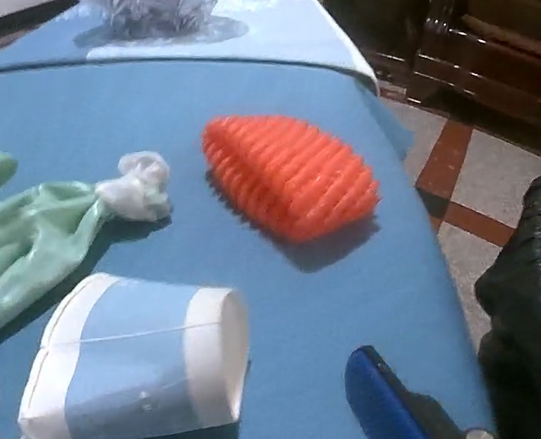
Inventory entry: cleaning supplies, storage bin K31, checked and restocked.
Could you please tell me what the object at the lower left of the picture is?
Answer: It is a white and light blue paper cup lying on its side.
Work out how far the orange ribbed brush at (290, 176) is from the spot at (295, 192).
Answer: The orange ribbed brush at (290, 176) and the spot at (295, 192) are 10 millimeters apart.
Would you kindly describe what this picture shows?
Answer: A blue-covered table holds a bright orange-red ribbed object, a paper cup on its side and a knotted pale green item, with a tiled floor visible to the right.
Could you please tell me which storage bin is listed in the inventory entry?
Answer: Bin K31
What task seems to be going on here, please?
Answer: Possibly picking up or sorting items on a table
